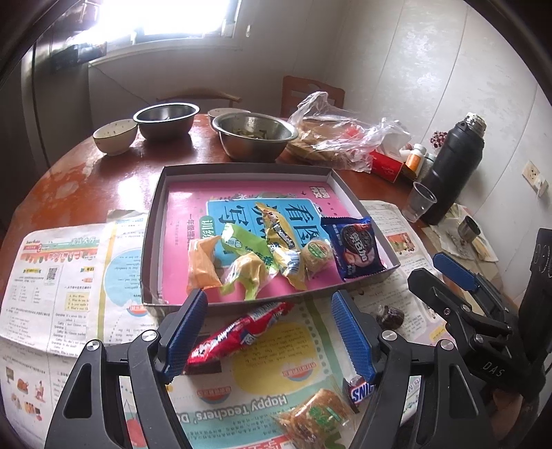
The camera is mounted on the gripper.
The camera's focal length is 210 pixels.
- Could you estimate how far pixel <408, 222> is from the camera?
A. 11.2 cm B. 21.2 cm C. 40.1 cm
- C.
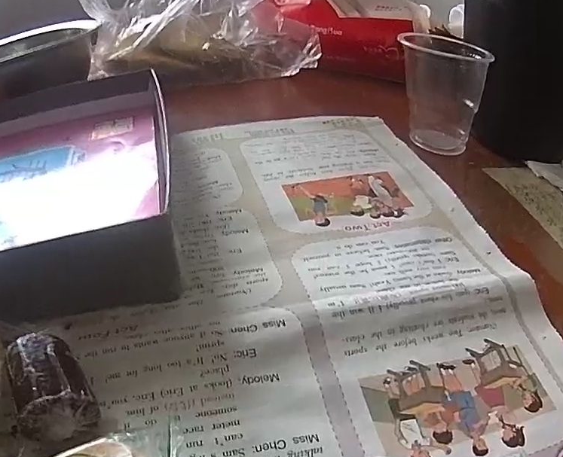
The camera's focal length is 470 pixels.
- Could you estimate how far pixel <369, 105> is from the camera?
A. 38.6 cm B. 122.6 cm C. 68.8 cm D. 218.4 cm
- A.
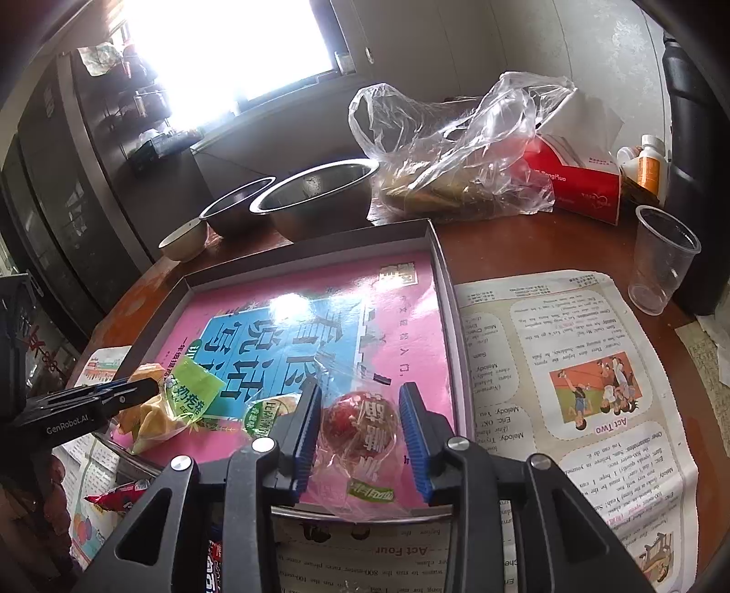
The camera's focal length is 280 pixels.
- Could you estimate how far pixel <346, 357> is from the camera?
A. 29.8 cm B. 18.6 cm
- B.
